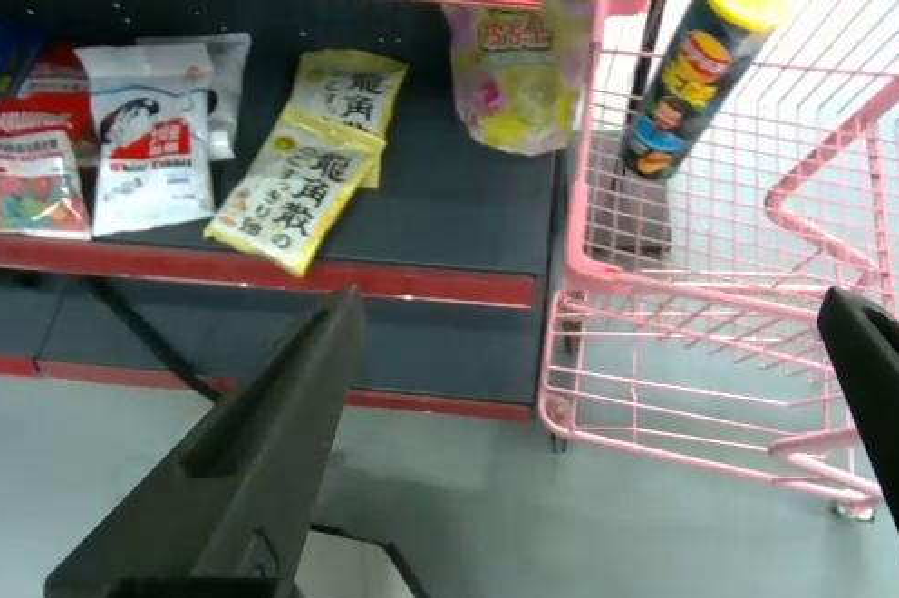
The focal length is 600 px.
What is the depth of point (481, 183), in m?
0.707
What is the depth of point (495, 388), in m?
1.017
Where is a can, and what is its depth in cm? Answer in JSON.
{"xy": [724, 29], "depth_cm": 43.3}
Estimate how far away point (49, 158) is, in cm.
66.1
